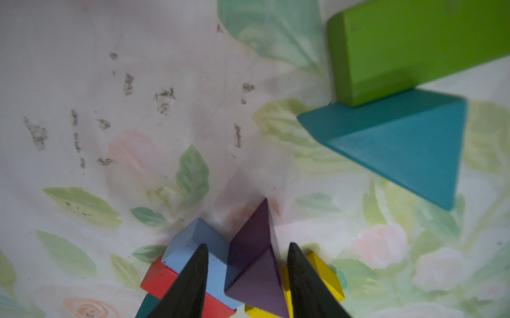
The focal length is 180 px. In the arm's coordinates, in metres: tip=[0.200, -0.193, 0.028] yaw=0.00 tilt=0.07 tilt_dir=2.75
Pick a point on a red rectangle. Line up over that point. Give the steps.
Red rectangle: pixel (163, 280)
Going straight down, the gripper lands at: (249, 254)
Error right in the picture: about -0.053 m
Error up in the picture: about -0.026 m
Picture right, in the arm's axes = (cos(yaw), sin(yaw)) = (cos(0.00), sin(0.00)) = (1.000, 0.000)
Picture up, in the arm's axes = (-sin(yaw), cos(yaw)) = (0.000, 1.000)
Move = error right * picture right + error up * picture up = -0.053 * (1.000, 0.000) + (-0.026) * (0.000, 1.000) = (-0.053, -0.026) m
Target = tip + move = (0.200, -0.193) + (-0.053, -0.026) = (0.147, -0.219) m
Distance to move = sqrt((-0.053)^2 + (-0.026)^2) = 0.059 m
Lined up to begin with (within 0.02 m)? 0.059 >= 0.02, so no
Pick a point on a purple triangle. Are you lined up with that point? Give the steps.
Purple triangle: pixel (256, 264)
Going straight down, the gripper lands at: (249, 254)
Error right in the picture: about 0.004 m
Error up in the picture: about 0.010 m (measured in the arm's xy plane; from this camera angle, the point appears below the landing spot)
Picture right, in the arm's axes = (cos(yaw), sin(yaw)) = (cos(0.00), sin(0.00)) = (1.000, 0.000)
Picture up, in the arm's axes = (-sin(yaw), cos(yaw)) = (0.000, 1.000)
Move = error right * picture right + error up * picture up = 0.004 * (1.000, 0.000) + 0.010 * (0.000, 1.000) = (0.004, 0.010) m
Target = tip + move = (0.200, -0.193) + (0.004, 0.010) = (0.204, -0.183) m
Distance to move = sqrt(0.004^2 + 0.010^2) = 0.011 m
Lined up (within 0.02 m)? 0.011 < 0.02, so yes
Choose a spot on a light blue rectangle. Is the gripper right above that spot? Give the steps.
Light blue rectangle: pixel (216, 269)
Going straight down, the gripper lands at: (249, 254)
Error right in the picture: about -0.019 m
Error up in the picture: about -0.015 m
Picture right, in the arm's axes = (cos(yaw), sin(yaw)) = (cos(0.00), sin(0.00)) = (1.000, 0.000)
Picture up, in the arm's axes = (-sin(yaw), cos(yaw)) = (0.000, 1.000)
Move = error right * picture right + error up * picture up = -0.019 * (1.000, 0.000) + (-0.015) * (0.000, 1.000) = (-0.019, -0.015) m
Target = tip + move = (0.200, -0.193) + (-0.019, -0.015) = (0.181, -0.208) m
Distance to move = sqrt((-0.019)^2 + (-0.015)^2) = 0.024 m
Lined up (within 0.02 m)? 0.024 >= 0.02, so no
